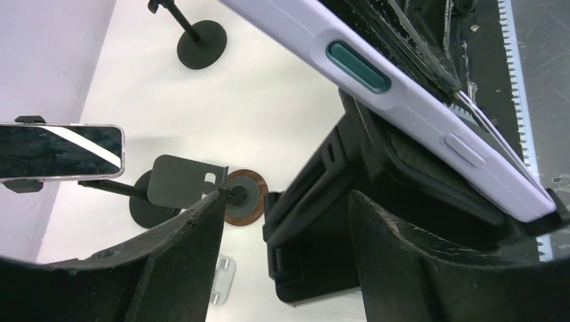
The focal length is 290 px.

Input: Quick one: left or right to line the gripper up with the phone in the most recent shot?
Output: Left.
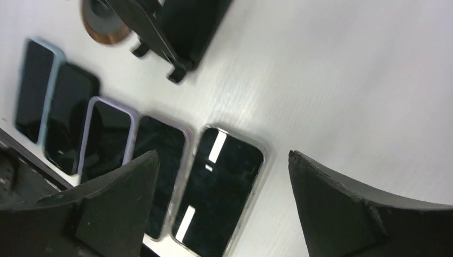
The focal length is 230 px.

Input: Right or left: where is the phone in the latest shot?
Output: Left.
